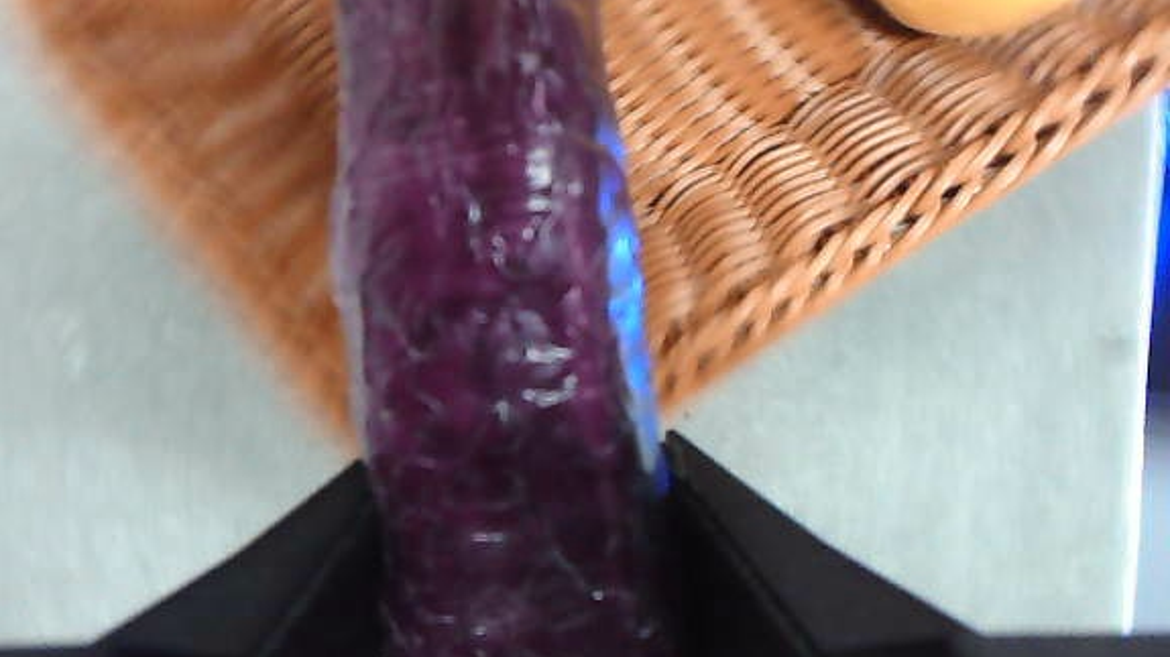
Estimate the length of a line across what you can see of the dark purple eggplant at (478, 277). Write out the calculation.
Real size ≈ 3.3 cm
Opposite edges: (338, 293), (640, 259)
Size in pixels = √((640 − 338)² + (293 − 259)²) = 304 px
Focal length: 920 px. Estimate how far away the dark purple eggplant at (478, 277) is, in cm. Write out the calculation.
Distance = focal length × real size / size in pixels = 920 × 3.3 / 304 = 10.0 cm
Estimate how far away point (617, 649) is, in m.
0.10
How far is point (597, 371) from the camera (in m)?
0.10
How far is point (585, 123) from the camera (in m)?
0.10
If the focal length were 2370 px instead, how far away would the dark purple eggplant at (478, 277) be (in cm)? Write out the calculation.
Distance = focal length × real size / size in pixels = 2370 × 3.3 / 304 = 25.7 cm
